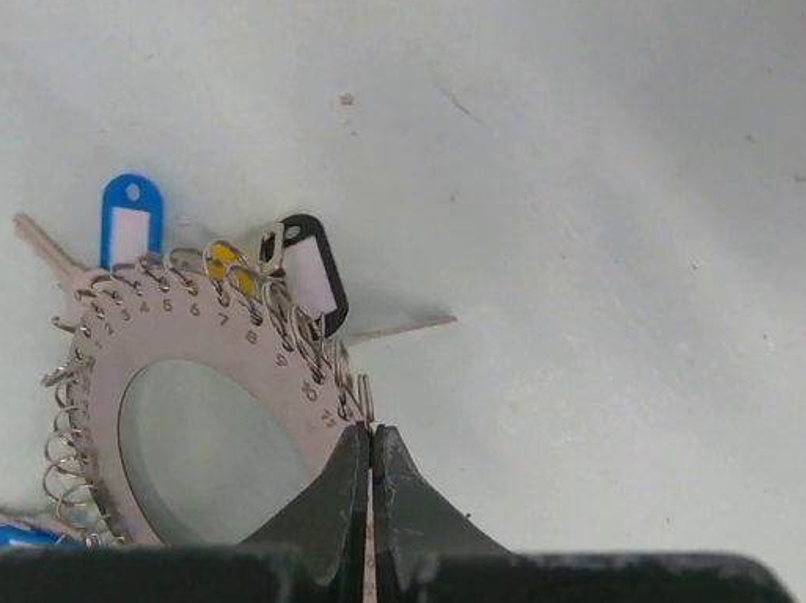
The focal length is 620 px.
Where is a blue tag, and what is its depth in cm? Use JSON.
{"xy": [131, 198], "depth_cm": 21.0}
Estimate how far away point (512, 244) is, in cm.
20.2
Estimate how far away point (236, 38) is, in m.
0.20
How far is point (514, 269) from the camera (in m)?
0.20
